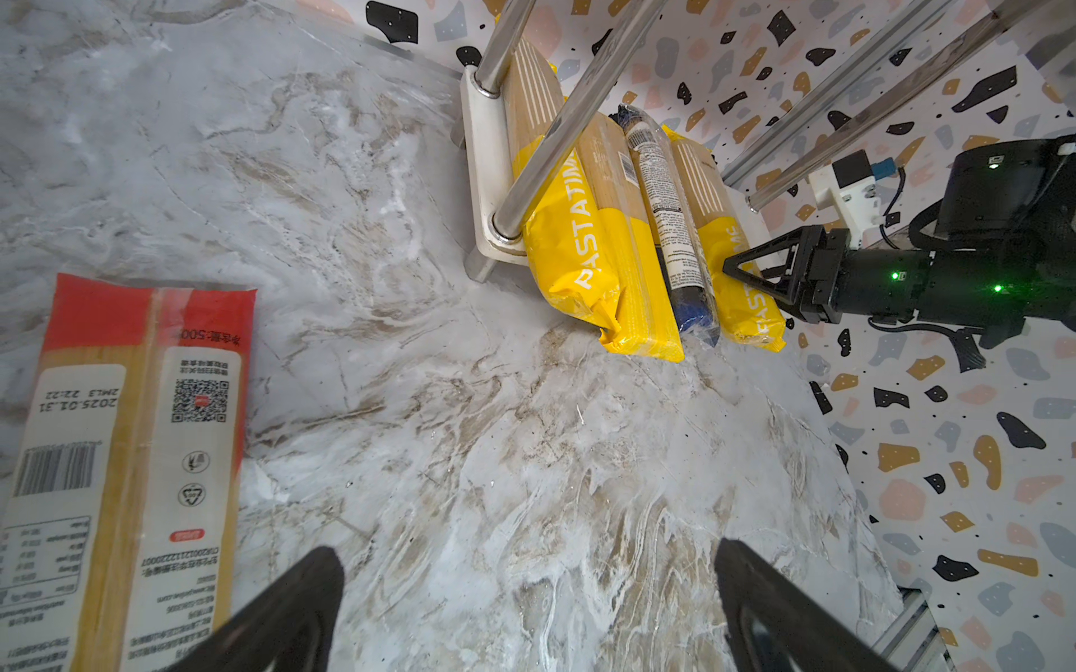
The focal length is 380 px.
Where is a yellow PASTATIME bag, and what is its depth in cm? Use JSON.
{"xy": [752, 320], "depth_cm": 39.4}
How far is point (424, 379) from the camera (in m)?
0.299
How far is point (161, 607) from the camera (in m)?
0.169
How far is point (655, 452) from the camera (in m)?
0.396
